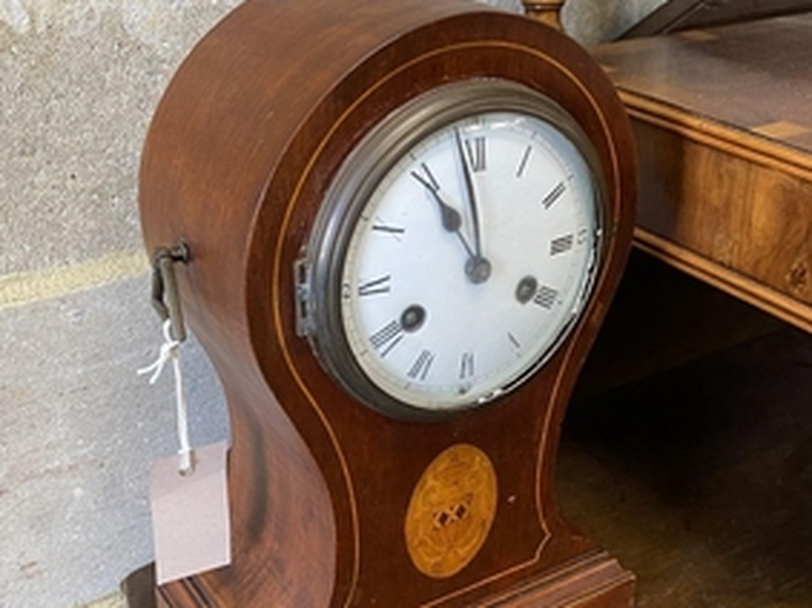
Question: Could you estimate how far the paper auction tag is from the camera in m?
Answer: 0.692 m

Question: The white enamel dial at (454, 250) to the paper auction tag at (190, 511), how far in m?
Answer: 0.156 m

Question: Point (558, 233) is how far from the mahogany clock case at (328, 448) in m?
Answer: 0.119 m

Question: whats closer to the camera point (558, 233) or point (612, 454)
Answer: Point (558, 233)

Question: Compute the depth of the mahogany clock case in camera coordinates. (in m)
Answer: 0.650 m

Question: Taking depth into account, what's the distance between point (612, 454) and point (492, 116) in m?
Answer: 0.312 m

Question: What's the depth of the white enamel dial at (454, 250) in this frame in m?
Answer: 0.634 m

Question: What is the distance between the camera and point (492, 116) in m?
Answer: 0.625 m

